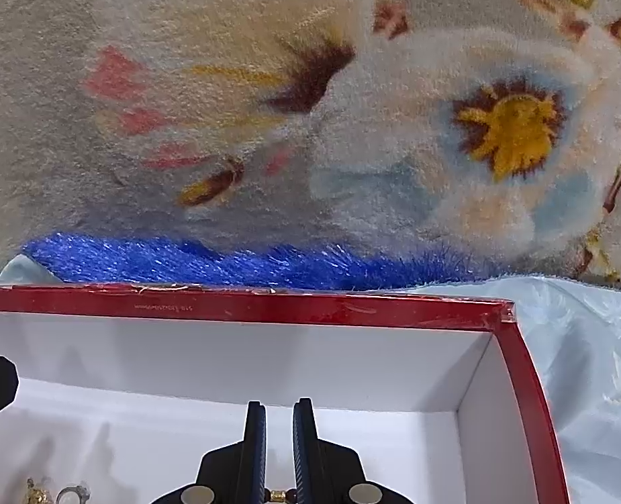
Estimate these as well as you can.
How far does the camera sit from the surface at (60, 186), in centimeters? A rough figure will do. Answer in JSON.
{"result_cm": 28}
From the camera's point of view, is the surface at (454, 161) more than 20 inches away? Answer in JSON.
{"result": false}
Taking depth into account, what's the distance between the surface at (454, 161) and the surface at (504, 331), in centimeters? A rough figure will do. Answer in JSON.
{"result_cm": 12}
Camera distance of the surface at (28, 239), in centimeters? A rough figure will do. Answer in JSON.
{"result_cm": 31}
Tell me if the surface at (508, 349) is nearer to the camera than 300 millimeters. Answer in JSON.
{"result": true}
